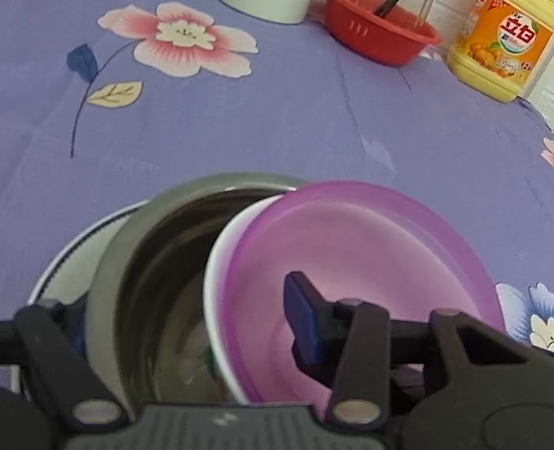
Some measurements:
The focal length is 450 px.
Query: Pixel <516, 323> or the purple bowl located at <358, 262>, which one's closer?
Result: purple bowl located at <358, 262>
Query: how much behind the red basket located at <377, 24> is pixel <506, 90>
Give it in m.
Result: 0.154
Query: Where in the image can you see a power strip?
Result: can't see any power strip
Query: Locate the yellow detergent bottle with one point.
Result: <507, 30>
